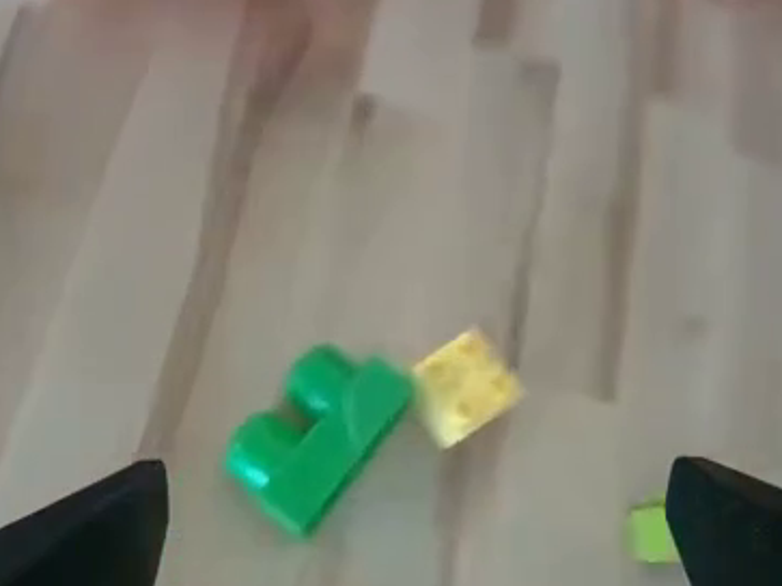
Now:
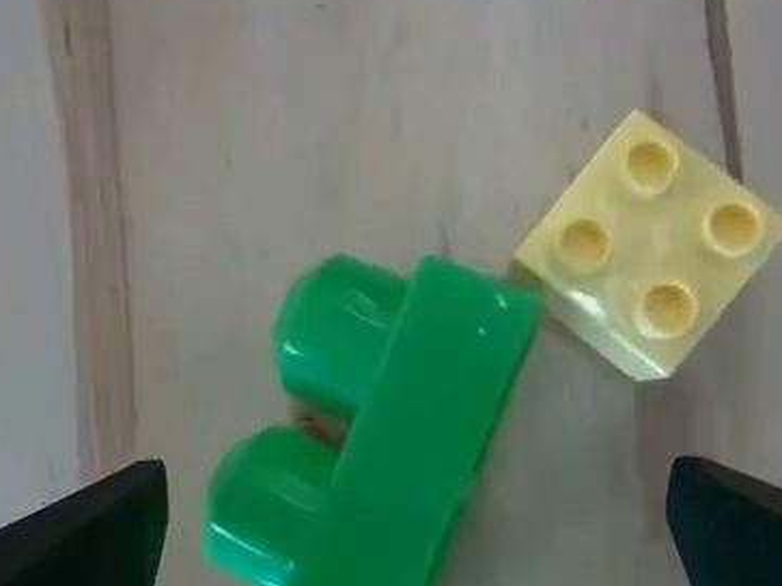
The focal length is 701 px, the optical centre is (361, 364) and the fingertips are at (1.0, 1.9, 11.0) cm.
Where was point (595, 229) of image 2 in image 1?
[442, 369]
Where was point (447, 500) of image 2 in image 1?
[343, 470]
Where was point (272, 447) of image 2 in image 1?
[273, 422]
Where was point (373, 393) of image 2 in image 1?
[329, 412]
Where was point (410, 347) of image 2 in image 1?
[351, 396]
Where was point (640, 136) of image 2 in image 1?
[471, 337]
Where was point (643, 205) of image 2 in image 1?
[464, 365]
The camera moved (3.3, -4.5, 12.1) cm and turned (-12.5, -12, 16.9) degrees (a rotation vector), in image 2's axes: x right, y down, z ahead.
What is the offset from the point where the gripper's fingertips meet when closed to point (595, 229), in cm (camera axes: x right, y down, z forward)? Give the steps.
Match in image 1: (442, 369)
Lens distortion: small
With the camera's turn undone = (442, 369) rotated by (12.5, 12, -16.9) degrees = (574, 163)
Shift in y = 163 - 229 = -66 px
Pixels from centre = 163 - 364 = -201 px
Depth = (focal length * move down - pixels from centre * move ahead) / shift = (701 * (-4.5) - (-201) * 12.1) / (-66) = (-3154.5 - (-2432.1)) / (-66) = -722.4 / (-66) = 10.9 cm
Right of the camera = (x - centre x) * depth / focal length = (595 - 361) * 10.9 / 701 = 3.6 cm
Down from the camera = (y - centre y) * depth / focal length = (229 - 364) * 10.9 / 701 = -2.1 cm
From the fingertips = (right, down, depth) - fingertips = (3.6, -2.1, 10.9) - (1.0, 1.9, 11.0) = (2.6, -4.0, -0.1) cm
Would closing now pinch that exact spot? no
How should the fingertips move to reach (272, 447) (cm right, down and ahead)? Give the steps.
Match in image 1: (273, 422)
Lens distortion: small
With the camera's turn undone = (273, 422) rotated by (12.5, 12, -16.9) degrees = (417, 272)
Shift in y = 272 - 447 = -175 px
Pixels from centre = 272 - 364 = -92 px
Depth = (focal length * move down - pixels from centre * move ahead) / shift = (701 * (-4.5) - (-92) * 12.1) / (-175) = (-3154.5 - (-1113.2)) / (-175) = -2041.3 / (-175) = 11.7 cm
Right of the camera = (x - centre x) * depth / focal length = (272 - 361) * 11.7 / 701 = -1.5 cm
Down from the camera = (y - centre y) * depth / focal length = (447 - 364) * 11.7 / 701 = 1.4 cm
From the fingertips = (right, down, depth) - fingertips = (-1.5, 1.4, 11.7) - (1.0, 1.9, 11.0) = (-2.5, -0.5, 0.7) cm
Would closing now pinch that exact spot? maybe
